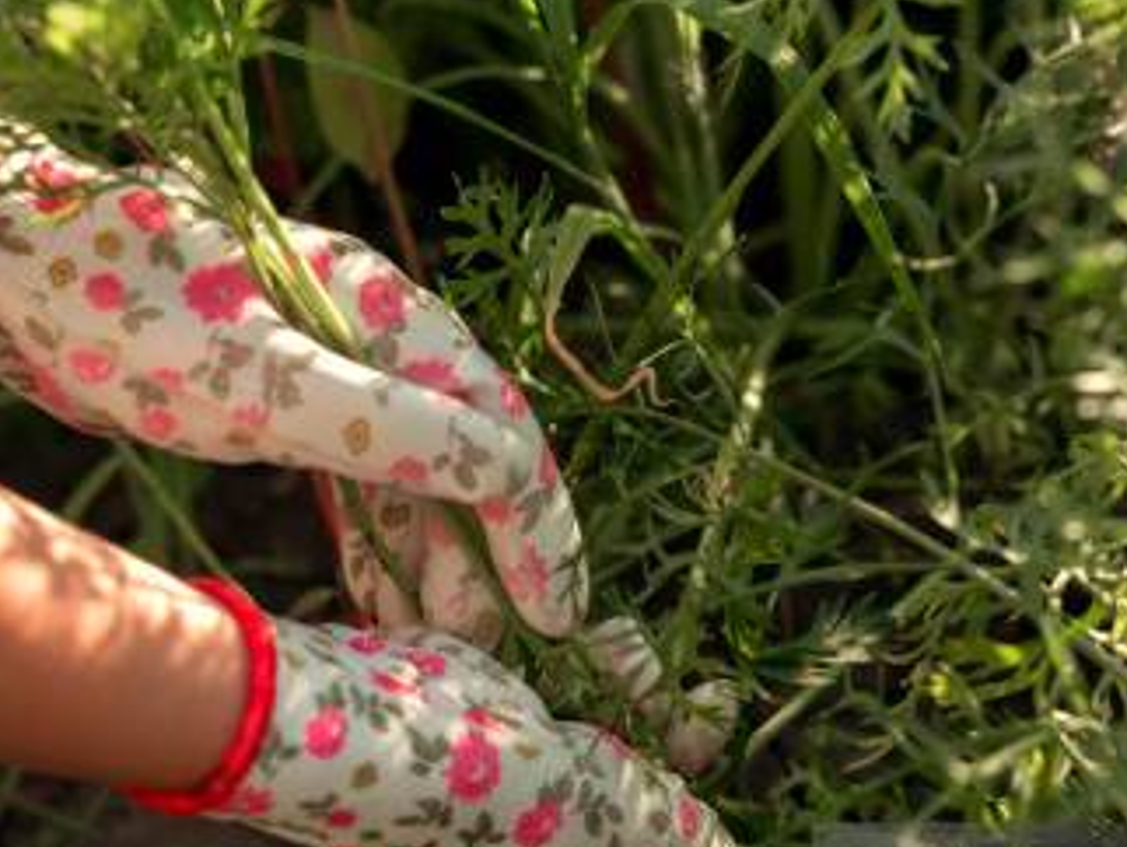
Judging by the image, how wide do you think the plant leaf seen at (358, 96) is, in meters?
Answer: 0.025m.
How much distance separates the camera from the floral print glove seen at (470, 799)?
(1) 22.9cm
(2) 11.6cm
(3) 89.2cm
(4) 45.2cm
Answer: (3) 89.2cm
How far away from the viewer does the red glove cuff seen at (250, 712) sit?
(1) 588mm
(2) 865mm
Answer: (2) 865mm
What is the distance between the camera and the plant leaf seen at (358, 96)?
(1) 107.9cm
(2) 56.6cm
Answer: (1) 107.9cm
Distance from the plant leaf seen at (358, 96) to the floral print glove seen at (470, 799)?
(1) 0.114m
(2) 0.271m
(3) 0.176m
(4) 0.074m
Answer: (2) 0.271m
